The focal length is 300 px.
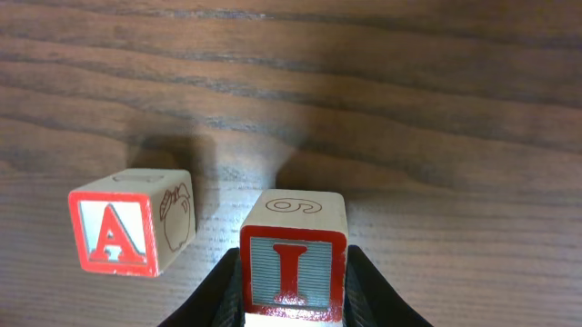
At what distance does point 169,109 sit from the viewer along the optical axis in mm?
117

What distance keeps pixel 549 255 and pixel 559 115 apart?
0.175 feet

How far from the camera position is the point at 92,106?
0.397ft

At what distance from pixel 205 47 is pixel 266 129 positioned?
0.038m

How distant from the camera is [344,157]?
0.113 metres

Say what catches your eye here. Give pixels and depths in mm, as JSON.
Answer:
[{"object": "block", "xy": [118, 233], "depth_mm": 98}]

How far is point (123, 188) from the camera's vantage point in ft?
0.321

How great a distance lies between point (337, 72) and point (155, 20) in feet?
0.233

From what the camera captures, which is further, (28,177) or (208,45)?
(28,177)

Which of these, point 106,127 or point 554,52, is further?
point 106,127

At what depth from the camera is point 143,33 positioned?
0.112m

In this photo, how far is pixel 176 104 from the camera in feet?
0.382

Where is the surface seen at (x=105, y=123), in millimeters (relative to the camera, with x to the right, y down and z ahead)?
(-76, -16, 122)

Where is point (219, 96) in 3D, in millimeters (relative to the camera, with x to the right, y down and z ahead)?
(-26, -25, 114)

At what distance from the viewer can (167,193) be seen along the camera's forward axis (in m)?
0.104

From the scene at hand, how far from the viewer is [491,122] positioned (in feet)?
0.340

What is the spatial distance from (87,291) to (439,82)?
18.1 centimetres
